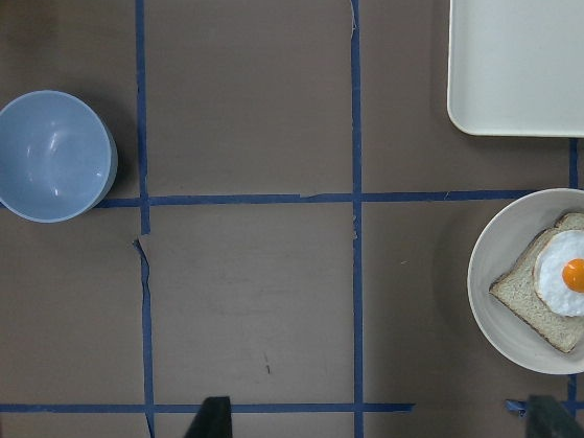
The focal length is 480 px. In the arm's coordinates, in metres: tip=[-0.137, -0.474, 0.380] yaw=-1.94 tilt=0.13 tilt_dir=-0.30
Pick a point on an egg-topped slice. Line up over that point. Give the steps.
Egg-topped slice: at (577, 270)
Where the gripper would land: (355, 290)
Gap right in the image ~ 0.232 m
Gap up in the image ~ 0.020 m
Image right, in the arm's axes = (cos(yaw), sin(yaw)) = (cos(-1.94), sin(-1.94)) = (-0.361, -0.933)
Image up, in the arm's axes = (-sin(yaw), cos(yaw)) = (0.933, -0.361)
Move = gap right * image right + gap up * image up = 0.232 * (-0.361, -0.933) + 0.020 * (0.933, -0.361) = (-0.065, -0.224) m
Goal = tip + move = (-0.137, -0.474) + (-0.065, -0.224) = (-0.202, -0.698) m
Length of the move = sqrt((-0.065)**2 + (-0.224)**2) = 0.233 m
Already lined up (within 0.02 m)? 0.233 >= 0.02, so no
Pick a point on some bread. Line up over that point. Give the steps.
Bread: at (514, 287)
Where the gripper would land: (355, 290)
Gap right in the image ~ 0.171 m
Gap up in the image ~ 0.001 m
Image right, in the arm's axes = (cos(yaw), sin(yaw)) = (cos(-1.94), sin(-1.94)) = (-0.361, -0.933)
Image up, in the arm's axes = (-sin(yaw), cos(yaw)) = (0.933, -0.361)
Move = gap right * image right + gap up * image up = 0.171 * (-0.361, -0.933) + 0.001 * (0.933, -0.361) = (-0.061, -0.160) m
Goal = tip + move = (-0.137, -0.474) + (-0.061, -0.160) = (-0.198, -0.634) m
Length of the move = sqrt((-0.061)**2 + (-0.160)**2) = 0.171 m
Already lined up (within 0.02 m)? 0.171 >= 0.02, so no
